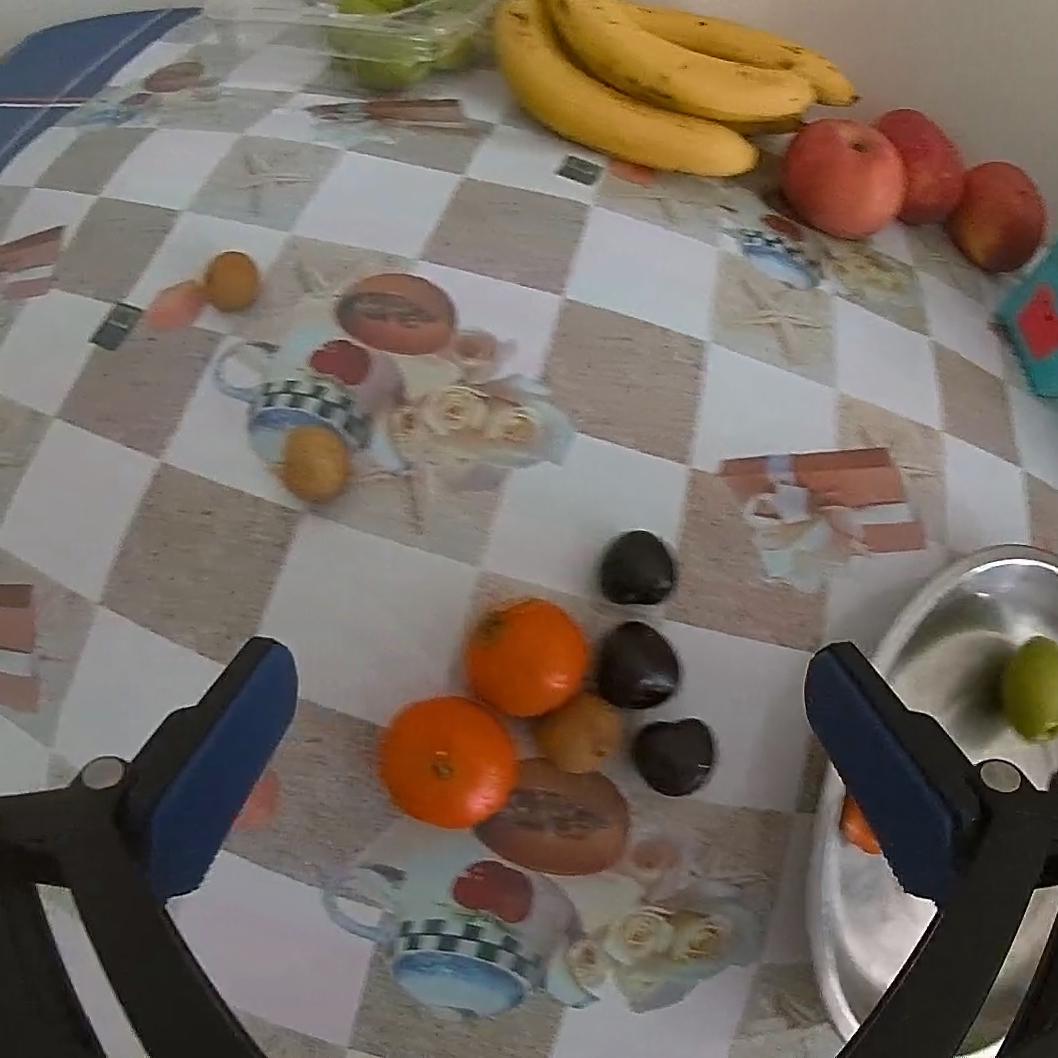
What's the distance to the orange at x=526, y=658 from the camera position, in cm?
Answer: 16.6
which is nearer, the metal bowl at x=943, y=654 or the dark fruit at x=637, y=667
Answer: dark fruit
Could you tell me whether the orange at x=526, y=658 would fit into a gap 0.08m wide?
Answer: Yes
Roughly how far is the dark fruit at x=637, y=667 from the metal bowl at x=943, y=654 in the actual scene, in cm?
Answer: 14.4
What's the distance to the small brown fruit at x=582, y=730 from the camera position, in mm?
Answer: 168
